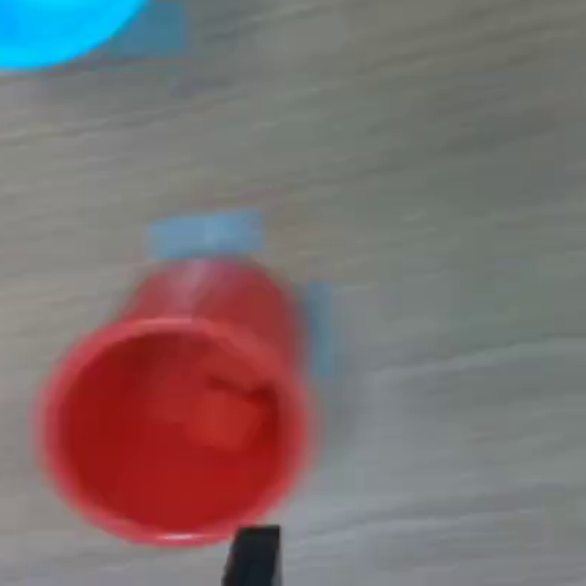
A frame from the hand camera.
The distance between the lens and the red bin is 0.386 m.
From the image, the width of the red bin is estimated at 0.110 m.
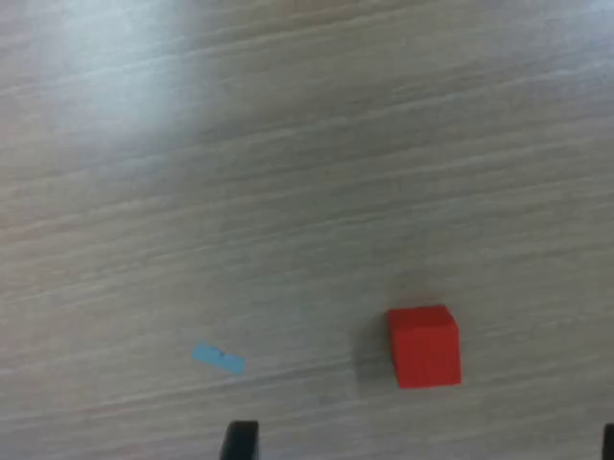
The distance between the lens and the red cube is 0.230 m.
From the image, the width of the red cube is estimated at 0.026 m.
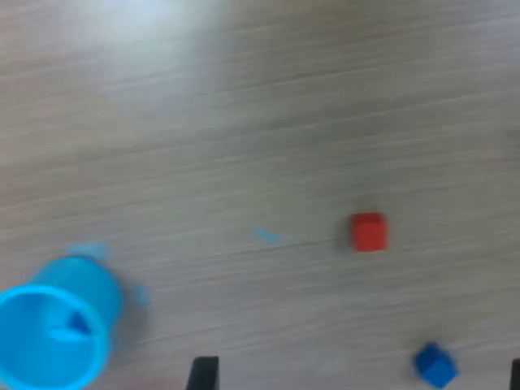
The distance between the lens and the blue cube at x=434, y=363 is 0.444 m.
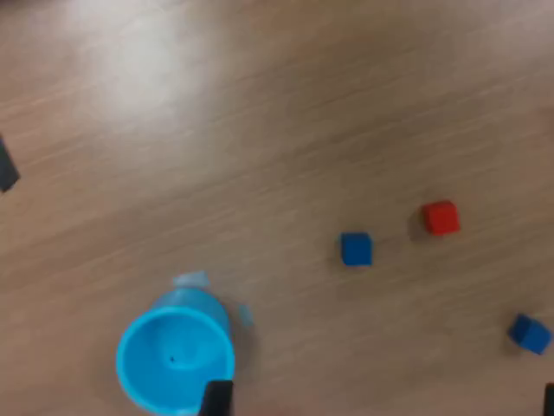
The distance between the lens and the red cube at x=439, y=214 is 0.486 m.
